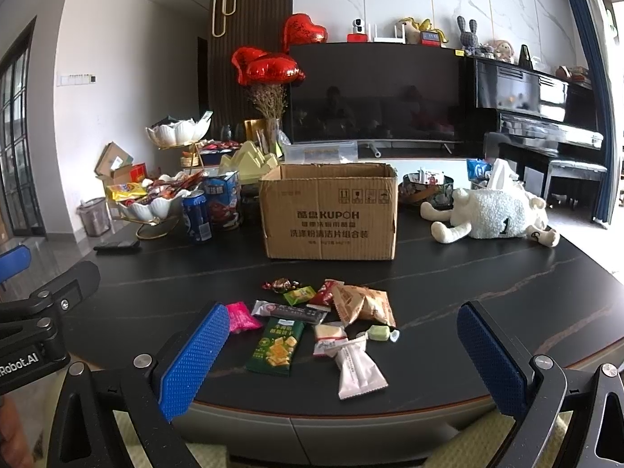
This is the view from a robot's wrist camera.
Estimate the distance that separates the plush sheep at pixel 485,213 and the green cracker packet at pixel 272,355. Answer in centimetres. Format: JSON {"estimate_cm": 48.9}
How about the cardboard box at pixel 320,211, does it exceed 60 cm across? Format: JSON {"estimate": false}
